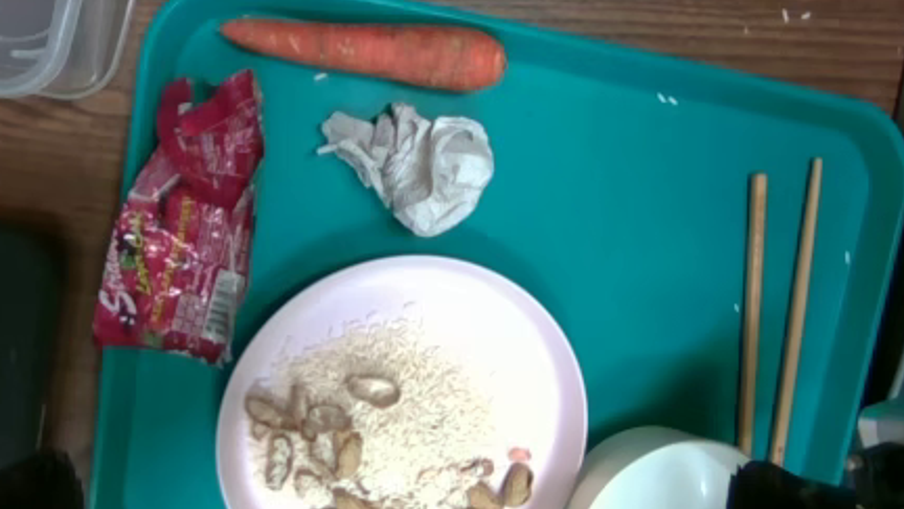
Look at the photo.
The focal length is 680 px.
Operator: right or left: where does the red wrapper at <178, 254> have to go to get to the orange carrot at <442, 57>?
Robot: right
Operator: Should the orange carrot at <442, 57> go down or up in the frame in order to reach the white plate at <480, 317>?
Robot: down
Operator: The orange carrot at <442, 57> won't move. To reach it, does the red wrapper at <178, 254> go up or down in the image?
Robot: up
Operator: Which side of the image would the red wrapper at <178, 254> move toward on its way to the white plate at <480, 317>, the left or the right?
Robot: right
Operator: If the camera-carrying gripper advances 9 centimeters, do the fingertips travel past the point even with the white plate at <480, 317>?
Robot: no
